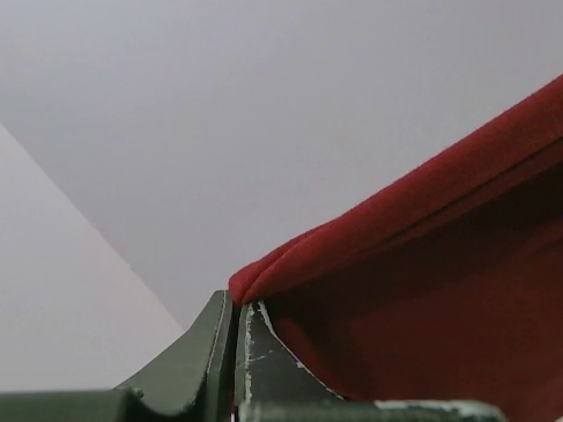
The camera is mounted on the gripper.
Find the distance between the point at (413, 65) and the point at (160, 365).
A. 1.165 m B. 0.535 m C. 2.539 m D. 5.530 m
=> B. 0.535 m
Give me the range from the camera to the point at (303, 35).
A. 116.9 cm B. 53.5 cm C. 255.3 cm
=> B. 53.5 cm
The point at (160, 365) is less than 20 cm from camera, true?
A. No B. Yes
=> B. Yes
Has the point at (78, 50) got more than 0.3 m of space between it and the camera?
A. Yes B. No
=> A. Yes
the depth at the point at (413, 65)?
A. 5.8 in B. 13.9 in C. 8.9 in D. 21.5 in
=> D. 21.5 in
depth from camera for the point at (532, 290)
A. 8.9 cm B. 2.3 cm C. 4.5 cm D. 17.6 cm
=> D. 17.6 cm
